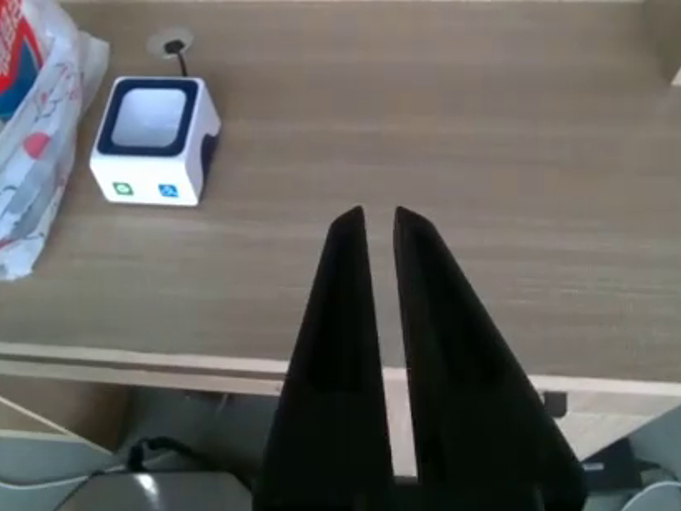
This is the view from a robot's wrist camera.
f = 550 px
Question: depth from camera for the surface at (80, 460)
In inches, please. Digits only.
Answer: 41.9

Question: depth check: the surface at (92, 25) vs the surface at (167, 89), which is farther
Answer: surface at (92, 25)

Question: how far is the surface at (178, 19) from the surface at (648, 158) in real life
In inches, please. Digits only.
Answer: 22.2

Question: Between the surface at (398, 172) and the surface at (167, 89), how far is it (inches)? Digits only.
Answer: 9.4

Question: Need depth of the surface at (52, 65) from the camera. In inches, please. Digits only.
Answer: 21.1

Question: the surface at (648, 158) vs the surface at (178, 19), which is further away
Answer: surface at (178, 19)

